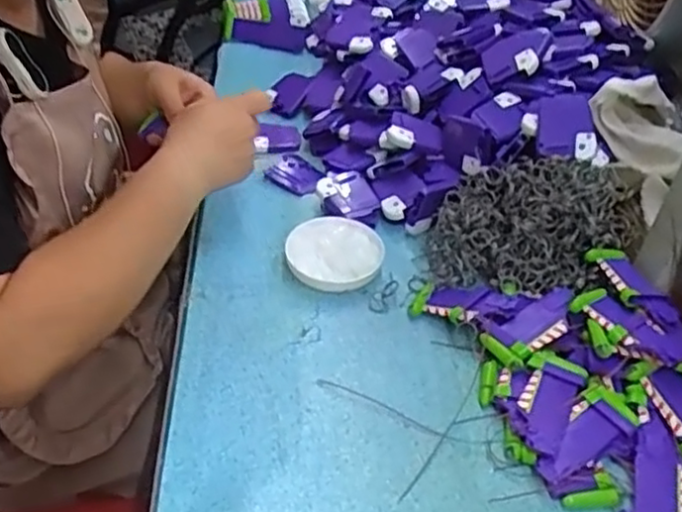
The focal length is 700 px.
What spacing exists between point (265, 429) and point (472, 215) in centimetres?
27.8

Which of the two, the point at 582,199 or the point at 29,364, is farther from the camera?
the point at 582,199

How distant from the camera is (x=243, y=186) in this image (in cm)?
73.0

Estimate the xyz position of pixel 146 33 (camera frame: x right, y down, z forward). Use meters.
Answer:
(-0.357, -0.410, 1.276)

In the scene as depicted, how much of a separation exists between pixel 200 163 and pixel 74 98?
14.3 cm

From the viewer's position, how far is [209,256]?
0.659 meters

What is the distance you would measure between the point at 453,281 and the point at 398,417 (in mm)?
149

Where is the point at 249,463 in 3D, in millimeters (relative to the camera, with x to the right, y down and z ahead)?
(-66, 150, 501)

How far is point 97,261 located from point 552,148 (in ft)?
1.349

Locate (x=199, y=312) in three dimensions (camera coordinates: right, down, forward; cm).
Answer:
(-12.6, 5.0, 61.9)

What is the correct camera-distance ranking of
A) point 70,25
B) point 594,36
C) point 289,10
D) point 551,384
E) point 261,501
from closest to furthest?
1. point 261,501
2. point 551,384
3. point 70,25
4. point 594,36
5. point 289,10

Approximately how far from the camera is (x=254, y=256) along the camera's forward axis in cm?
66.4

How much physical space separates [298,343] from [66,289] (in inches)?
7.55

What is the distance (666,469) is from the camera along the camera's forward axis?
50.0 cm

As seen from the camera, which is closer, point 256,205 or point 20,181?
point 20,181

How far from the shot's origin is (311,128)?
2.668ft

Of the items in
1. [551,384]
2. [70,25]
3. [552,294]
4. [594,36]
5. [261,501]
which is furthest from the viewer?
[594,36]

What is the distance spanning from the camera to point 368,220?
2.313ft

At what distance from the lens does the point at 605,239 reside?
2.107 feet

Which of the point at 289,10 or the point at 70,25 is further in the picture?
the point at 289,10

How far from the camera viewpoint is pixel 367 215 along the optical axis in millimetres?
706

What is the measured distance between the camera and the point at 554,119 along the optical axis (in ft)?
2.148

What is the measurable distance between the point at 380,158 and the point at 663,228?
0.962 feet
